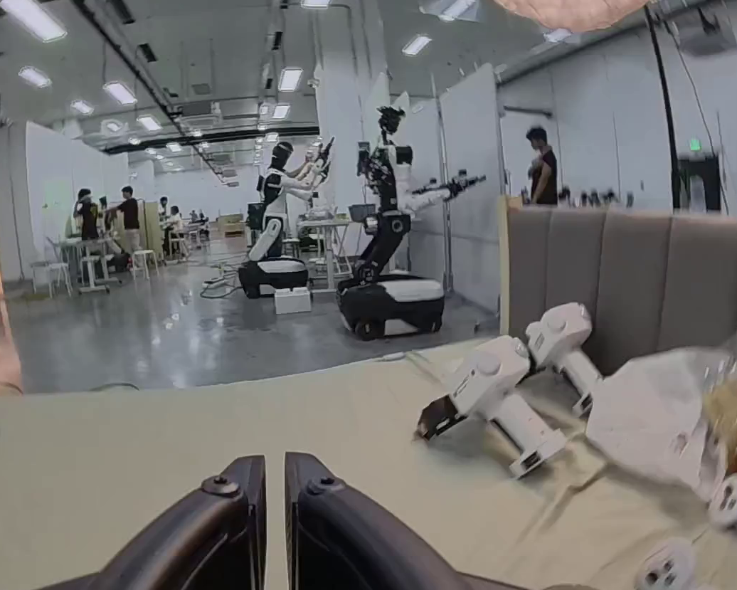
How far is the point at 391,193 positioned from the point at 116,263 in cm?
494.7

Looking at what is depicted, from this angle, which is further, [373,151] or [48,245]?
[48,245]

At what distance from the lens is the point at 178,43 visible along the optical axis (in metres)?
5.755

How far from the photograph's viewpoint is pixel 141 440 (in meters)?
0.623

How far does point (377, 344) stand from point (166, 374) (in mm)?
1308

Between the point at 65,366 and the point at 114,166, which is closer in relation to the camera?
the point at 65,366

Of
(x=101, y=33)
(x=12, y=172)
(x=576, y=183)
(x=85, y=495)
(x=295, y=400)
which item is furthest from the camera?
(x=576, y=183)

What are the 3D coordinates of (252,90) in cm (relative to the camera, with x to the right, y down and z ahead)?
(-209.2, -397.9, 692.5)

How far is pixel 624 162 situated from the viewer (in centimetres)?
584.5

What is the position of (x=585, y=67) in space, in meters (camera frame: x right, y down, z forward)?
(4.129, -3.928, 6.000)

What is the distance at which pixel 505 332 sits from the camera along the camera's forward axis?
1121mm

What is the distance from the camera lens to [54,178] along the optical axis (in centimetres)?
521.5

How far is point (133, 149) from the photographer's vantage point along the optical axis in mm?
5940

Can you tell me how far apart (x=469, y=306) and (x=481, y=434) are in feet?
8.643

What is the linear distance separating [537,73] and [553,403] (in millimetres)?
8699

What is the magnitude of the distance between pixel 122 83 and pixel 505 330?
7.519m

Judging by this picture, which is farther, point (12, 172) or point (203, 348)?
point (12, 172)

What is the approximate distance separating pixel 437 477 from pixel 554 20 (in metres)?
1.237

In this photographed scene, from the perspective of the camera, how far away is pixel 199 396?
81.3 cm

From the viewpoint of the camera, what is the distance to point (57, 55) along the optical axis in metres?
4.645

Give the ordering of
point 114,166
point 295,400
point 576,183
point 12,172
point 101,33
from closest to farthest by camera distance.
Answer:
point 295,400, point 101,33, point 12,172, point 114,166, point 576,183

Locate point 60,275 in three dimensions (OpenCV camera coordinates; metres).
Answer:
(-4.681, -0.276, 4.941)

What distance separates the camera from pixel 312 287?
406.0 cm
